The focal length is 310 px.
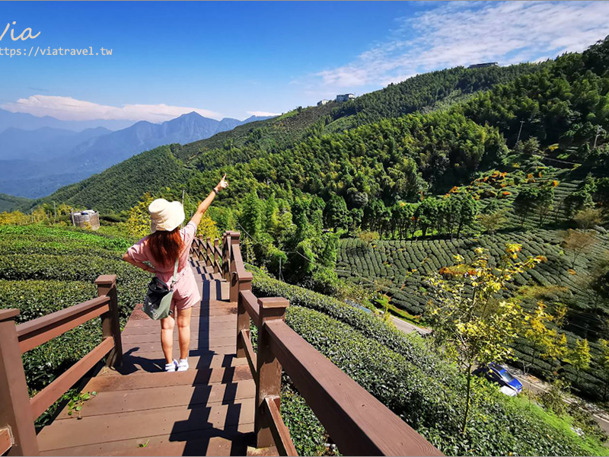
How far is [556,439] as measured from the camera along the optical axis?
675cm

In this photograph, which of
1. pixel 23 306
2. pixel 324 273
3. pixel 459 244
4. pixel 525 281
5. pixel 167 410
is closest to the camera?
pixel 167 410

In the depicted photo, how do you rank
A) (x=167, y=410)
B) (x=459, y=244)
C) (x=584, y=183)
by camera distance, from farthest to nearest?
(x=584, y=183) > (x=459, y=244) > (x=167, y=410)

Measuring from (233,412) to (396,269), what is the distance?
121ft

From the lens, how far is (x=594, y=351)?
21.5 m

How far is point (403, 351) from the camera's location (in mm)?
6501

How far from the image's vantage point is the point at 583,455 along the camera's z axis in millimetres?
7065

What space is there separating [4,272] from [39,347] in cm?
404

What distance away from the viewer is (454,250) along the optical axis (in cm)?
3890

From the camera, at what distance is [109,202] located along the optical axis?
78.8m

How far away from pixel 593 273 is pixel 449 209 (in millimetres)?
19374

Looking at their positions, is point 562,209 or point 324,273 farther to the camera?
point 562,209

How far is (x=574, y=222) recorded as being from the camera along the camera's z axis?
41004 millimetres

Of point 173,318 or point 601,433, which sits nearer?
point 173,318

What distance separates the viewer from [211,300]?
4.69 metres

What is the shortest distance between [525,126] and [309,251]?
81.1 metres

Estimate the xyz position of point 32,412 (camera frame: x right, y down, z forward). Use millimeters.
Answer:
(-1426, 964, 1610)

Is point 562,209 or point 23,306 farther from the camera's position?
point 562,209

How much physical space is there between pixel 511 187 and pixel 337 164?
35616mm

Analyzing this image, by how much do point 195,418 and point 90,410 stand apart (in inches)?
30.6

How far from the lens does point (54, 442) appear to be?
189 cm

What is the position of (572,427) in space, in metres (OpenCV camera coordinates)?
(10.37, 7.69, 11.76)

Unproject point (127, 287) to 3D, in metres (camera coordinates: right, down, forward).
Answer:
(-3.07, 1.02, 5.32)
